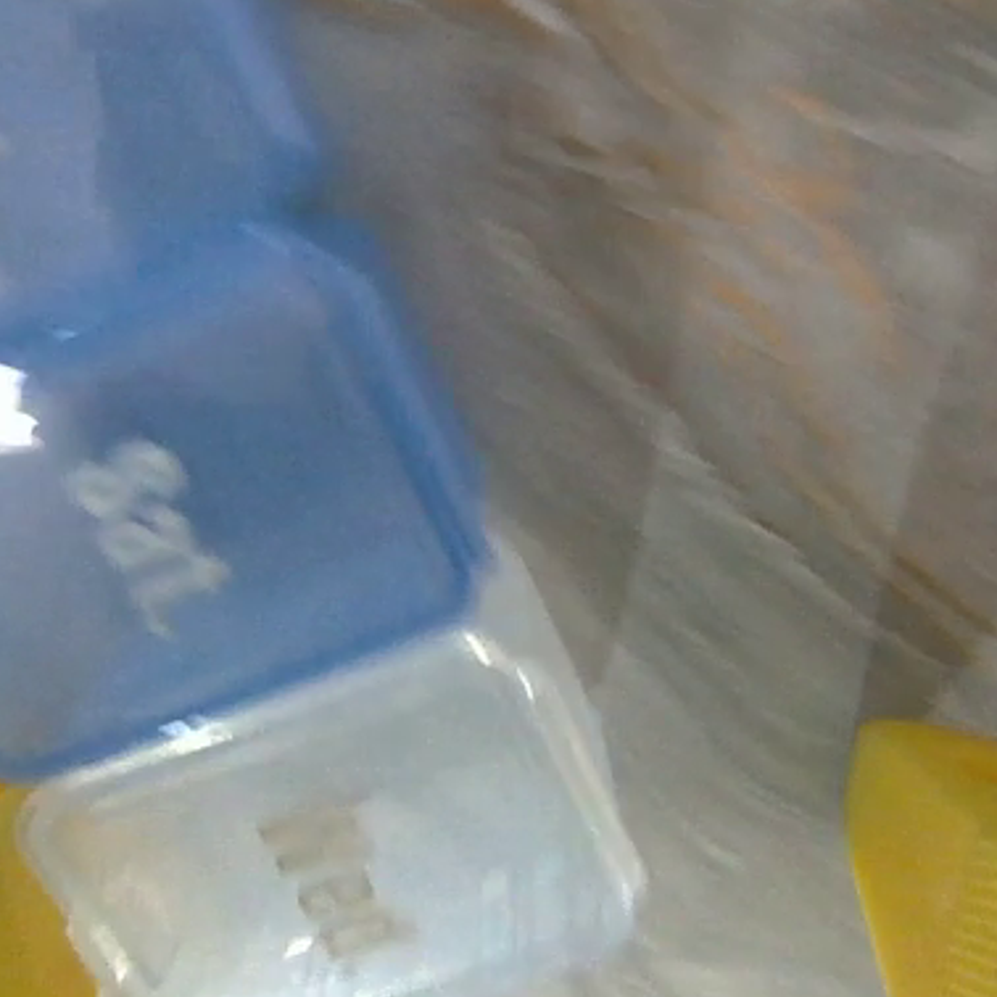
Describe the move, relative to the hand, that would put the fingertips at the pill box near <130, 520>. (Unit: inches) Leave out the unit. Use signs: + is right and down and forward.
-1.0, -1.3, -0.3
